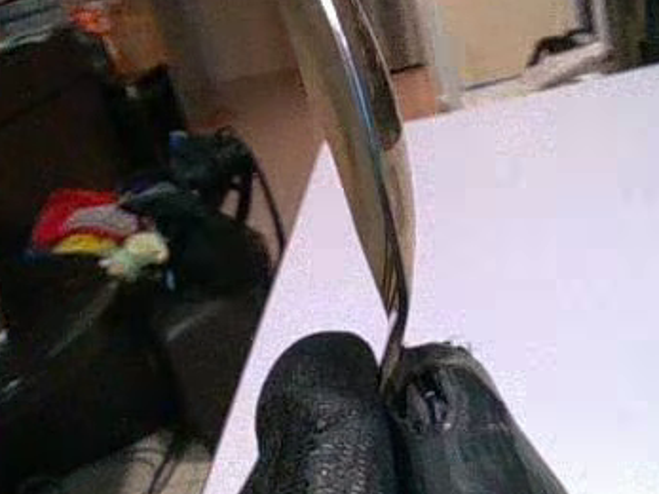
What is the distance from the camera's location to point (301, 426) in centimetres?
7.3

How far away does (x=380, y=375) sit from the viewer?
0.278 feet

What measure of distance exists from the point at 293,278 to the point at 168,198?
2.628ft

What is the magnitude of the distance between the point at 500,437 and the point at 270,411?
0.024 m

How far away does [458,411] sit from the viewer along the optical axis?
2.91 inches

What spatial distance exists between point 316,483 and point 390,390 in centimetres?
1.8

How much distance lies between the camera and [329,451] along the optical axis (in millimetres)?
69

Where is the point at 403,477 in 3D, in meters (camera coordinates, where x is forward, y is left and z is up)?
(0.070, -0.007, -0.021)

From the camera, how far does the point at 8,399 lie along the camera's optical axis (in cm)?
102.7

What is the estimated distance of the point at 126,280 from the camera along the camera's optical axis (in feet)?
4.134

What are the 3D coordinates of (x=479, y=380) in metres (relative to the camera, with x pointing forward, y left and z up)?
(0.080, -0.016, -0.014)

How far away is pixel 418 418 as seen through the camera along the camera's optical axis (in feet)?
0.245

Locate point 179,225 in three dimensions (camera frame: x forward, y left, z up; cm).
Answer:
(128.4, 24.9, 3.4)

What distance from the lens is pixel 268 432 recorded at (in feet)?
0.249

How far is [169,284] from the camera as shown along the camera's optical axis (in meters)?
1.327
